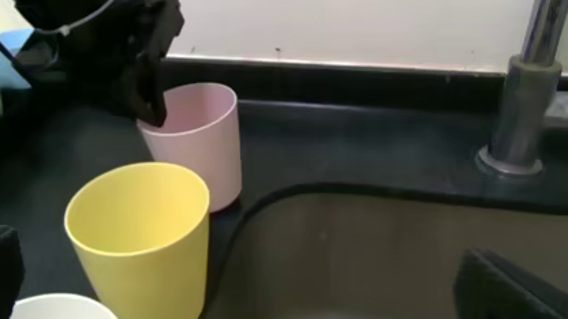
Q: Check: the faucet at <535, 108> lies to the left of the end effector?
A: No
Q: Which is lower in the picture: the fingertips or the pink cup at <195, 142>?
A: The fingertips
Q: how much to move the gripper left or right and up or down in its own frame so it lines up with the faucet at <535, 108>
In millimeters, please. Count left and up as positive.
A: [-239, -100]
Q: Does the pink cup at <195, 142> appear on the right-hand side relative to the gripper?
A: No
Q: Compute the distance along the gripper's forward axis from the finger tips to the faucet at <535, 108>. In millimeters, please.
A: 254
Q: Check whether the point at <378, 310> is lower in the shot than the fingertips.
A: Yes
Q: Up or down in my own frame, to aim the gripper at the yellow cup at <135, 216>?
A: down
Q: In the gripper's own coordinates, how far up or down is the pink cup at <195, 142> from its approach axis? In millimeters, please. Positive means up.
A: -90
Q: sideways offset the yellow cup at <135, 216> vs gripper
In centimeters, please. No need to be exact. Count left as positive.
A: +7
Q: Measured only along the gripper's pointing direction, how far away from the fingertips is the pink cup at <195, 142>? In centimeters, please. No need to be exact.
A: 18
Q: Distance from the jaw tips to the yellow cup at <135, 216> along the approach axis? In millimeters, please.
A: 140
